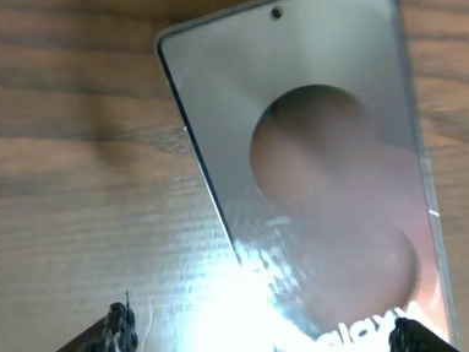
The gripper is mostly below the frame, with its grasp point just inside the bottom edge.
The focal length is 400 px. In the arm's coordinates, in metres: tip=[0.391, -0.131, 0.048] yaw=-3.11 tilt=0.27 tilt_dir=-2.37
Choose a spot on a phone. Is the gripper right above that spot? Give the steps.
Phone: pixel (287, 65)
Going straight down, the gripper lands at: (237, 249)
Offset right in the image: about 0.016 m
Offset up in the image: about 0.066 m
Image right, in the arm's axes = (cos(yaw), sin(yaw)) = (cos(-3.11), sin(-3.11)) = (-1.000, -0.032)
Image up, in the arm's axes = (-sin(yaw), cos(yaw)) = (0.032, -1.000)
Move = offset right * image right + offset up * image up = 0.016 * (-1.000, -0.032) + 0.066 * (0.032, -1.000) = (-0.014, -0.067) m
New position = tip + move = (0.391, -0.131) + (-0.014, -0.067) = (0.377, -0.198) m
Length of the move = sqrt((-0.014)^2 + (-0.067)^2) = 0.068 m
Lined up (within 0.02 m)? 0.068 >= 0.02, so no
